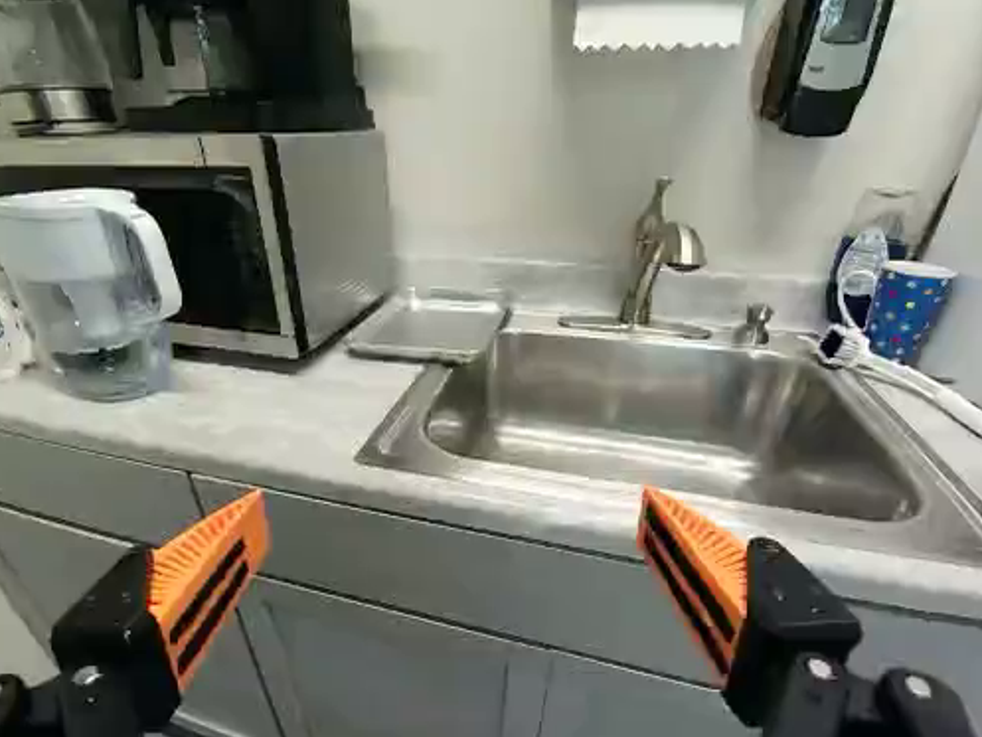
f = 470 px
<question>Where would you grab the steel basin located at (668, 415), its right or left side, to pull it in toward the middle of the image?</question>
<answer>left</answer>
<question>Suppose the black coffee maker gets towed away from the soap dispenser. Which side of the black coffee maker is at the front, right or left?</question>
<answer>left</answer>
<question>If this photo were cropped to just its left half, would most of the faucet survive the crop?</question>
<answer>no</answer>
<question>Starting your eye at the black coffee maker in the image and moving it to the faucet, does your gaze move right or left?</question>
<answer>right</answer>
